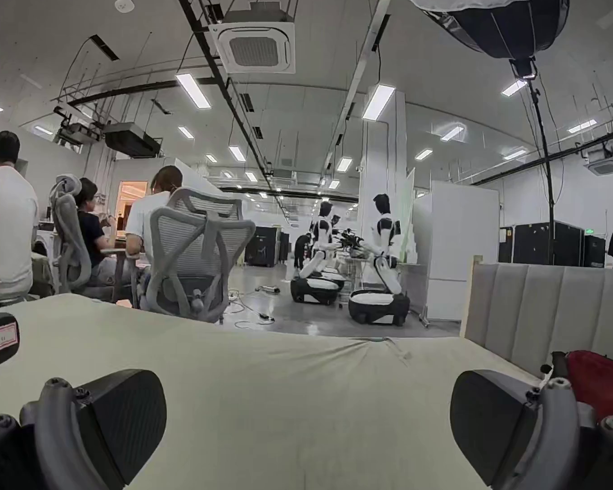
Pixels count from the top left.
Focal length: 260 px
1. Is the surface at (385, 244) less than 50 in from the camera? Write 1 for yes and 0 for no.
0
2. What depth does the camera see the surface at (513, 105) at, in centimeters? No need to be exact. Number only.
453
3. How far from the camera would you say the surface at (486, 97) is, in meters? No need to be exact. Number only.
4.64
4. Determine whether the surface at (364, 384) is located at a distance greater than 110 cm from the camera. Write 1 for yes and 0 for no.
0
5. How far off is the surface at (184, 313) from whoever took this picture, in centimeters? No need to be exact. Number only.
109
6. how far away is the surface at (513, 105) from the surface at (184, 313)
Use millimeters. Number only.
7927
